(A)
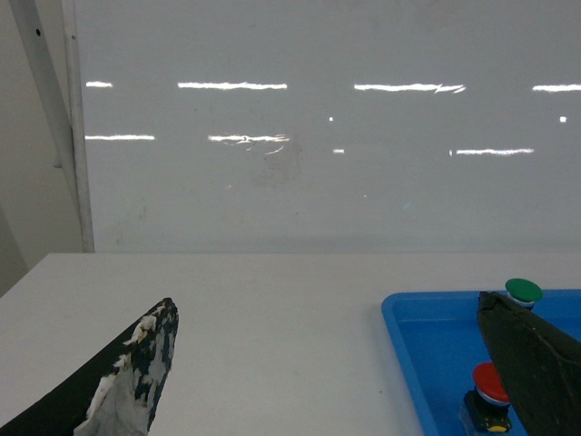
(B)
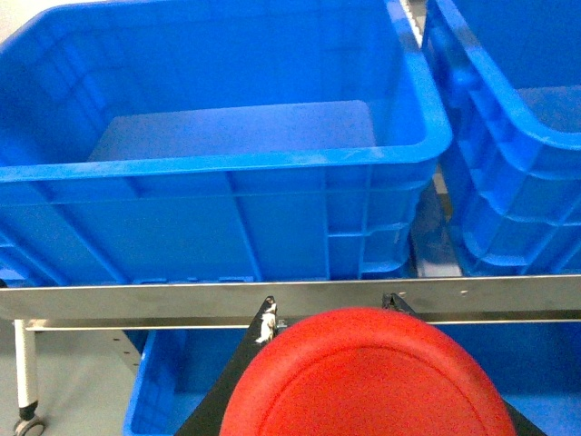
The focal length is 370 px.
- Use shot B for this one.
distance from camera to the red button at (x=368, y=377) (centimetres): 6
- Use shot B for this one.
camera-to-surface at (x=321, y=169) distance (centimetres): 22
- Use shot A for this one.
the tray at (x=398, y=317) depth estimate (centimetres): 47
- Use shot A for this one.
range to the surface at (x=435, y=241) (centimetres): 64
